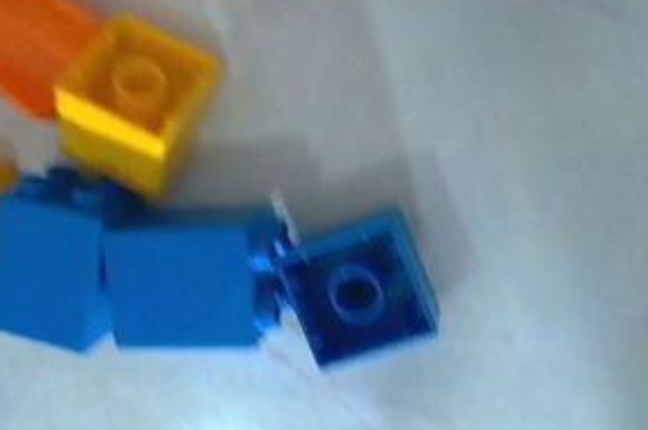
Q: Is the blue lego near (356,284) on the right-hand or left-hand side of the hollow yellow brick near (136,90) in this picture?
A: right
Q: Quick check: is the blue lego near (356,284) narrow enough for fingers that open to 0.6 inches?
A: no
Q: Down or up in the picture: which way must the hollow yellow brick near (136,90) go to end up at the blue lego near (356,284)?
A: down
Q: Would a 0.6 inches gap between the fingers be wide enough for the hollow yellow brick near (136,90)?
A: no
